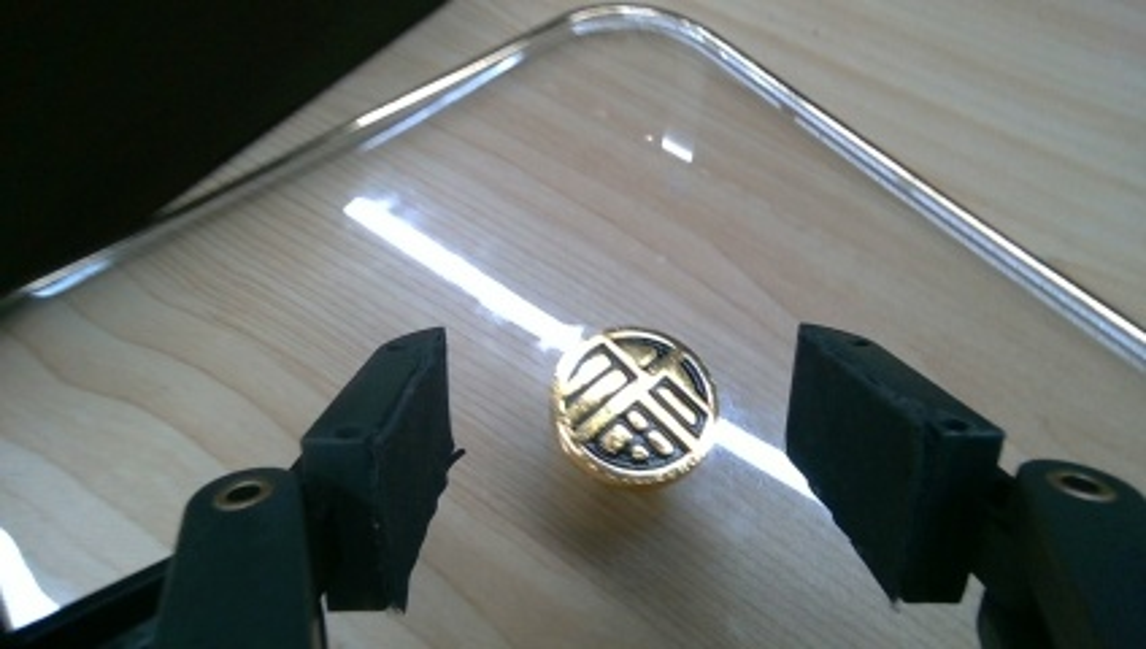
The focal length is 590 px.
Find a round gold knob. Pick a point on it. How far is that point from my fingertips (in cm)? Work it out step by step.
Where the fingertips would meet: at (618, 358), depth ≈ 11.2 cm
Round gold knob: at (633, 393), depth ≈ 11.9 cm
Ahead = object depth − fingertip depth = 11.9 − 11.2 = 0.7 cm
Right of the fingertips ≈ 0.4 cm
Down from the fingertips ≈ 0.7 cm
Straight-line distance = √(ahead² + right² + down²) = √(0.7² + 0.4² + 0.7²) = 1.1 cm
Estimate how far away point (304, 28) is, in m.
0.174
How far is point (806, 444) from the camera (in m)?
0.095
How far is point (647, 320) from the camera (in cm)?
15.7
